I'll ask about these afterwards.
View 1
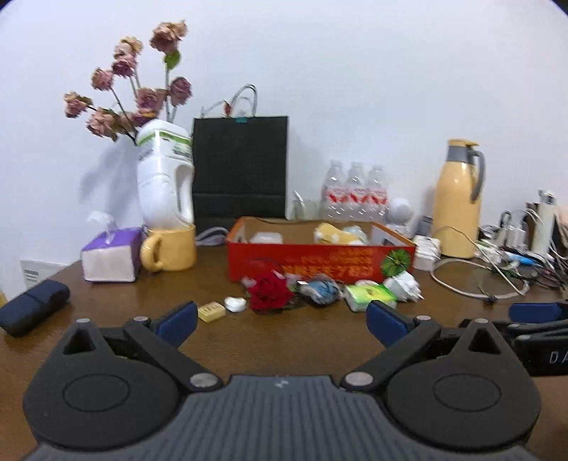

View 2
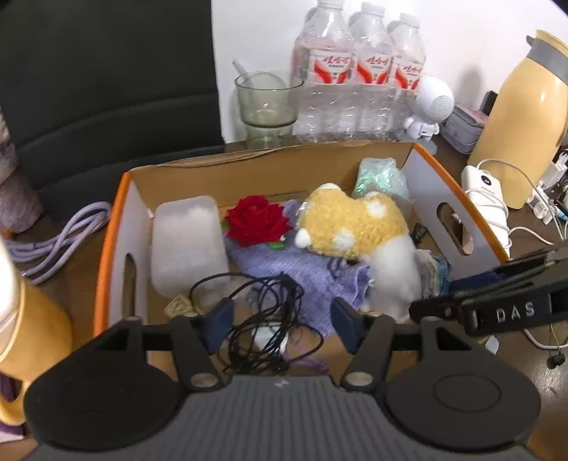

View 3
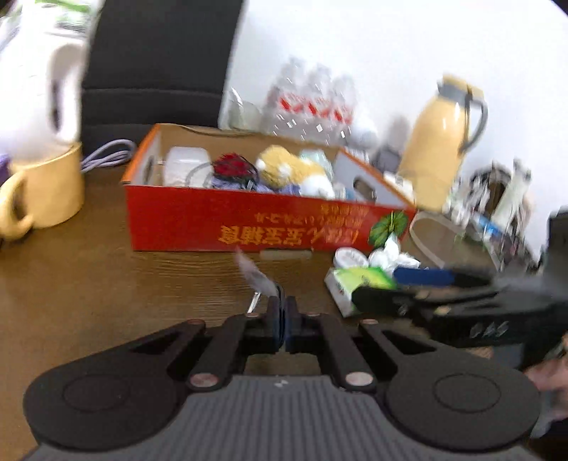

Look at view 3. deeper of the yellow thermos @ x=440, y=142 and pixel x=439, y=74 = pixel x=439, y=74
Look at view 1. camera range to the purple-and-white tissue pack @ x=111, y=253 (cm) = 37.2
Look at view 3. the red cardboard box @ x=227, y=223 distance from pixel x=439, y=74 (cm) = 75.2
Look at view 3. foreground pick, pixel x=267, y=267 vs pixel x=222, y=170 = pixel x=267, y=267
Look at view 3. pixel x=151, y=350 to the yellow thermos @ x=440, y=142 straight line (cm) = 58.3
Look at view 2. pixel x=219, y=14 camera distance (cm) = 22.9
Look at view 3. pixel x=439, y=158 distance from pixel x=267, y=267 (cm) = 45.2
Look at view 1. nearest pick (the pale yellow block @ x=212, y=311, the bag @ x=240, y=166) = pale yellow block
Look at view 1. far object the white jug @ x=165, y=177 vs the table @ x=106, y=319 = white jug
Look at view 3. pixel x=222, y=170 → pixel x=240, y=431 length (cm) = 35.2
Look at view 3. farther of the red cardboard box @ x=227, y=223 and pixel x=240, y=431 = red cardboard box @ x=227, y=223
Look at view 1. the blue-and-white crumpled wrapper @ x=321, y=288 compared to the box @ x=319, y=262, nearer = blue-and-white crumpled wrapper
